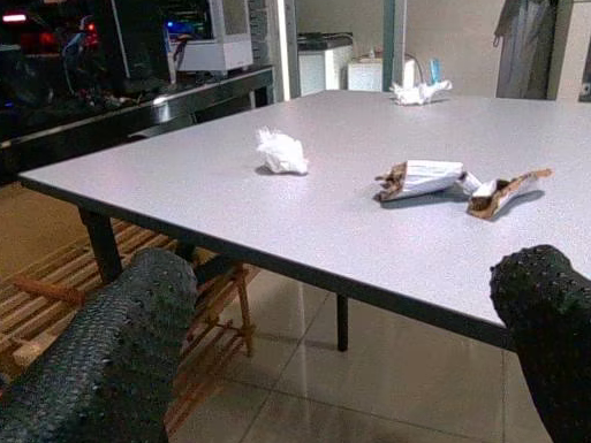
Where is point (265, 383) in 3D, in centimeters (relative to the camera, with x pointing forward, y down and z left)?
(117.0, 40.6, 7.4)

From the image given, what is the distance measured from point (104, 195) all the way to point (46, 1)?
1.04 metres

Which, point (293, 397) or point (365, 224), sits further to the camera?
point (293, 397)

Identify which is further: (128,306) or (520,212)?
(520,212)

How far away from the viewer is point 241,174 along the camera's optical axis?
56.4 cm

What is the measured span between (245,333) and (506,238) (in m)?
0.95

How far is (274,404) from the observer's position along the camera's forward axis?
3.646ft

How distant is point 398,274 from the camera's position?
327 millimetres

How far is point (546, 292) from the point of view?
82 mm

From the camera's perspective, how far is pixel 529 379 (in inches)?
3.44

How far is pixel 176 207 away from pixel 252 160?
16.2 cm

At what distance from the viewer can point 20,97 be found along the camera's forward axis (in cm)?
112.9

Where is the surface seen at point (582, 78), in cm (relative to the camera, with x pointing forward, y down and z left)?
(142.5, -44.6, -89.5)

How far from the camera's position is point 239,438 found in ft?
3.38

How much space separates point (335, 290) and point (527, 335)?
25.8cm

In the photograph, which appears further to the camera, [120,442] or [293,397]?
[293,397]

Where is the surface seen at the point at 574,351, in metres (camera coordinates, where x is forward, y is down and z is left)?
(0.073, 0.021, -0.045)

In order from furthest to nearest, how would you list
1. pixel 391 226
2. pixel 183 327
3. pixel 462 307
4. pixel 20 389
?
pixel 391 226 → pixel 462 307 → pixel 183 327 → pixel 20 389

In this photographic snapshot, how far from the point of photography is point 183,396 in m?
1.07

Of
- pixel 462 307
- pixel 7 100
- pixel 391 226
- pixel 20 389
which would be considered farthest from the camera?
pixel 7 100

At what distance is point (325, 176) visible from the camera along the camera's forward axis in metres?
0.53

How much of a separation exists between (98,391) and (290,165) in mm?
492

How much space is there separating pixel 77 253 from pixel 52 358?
0.95 metres
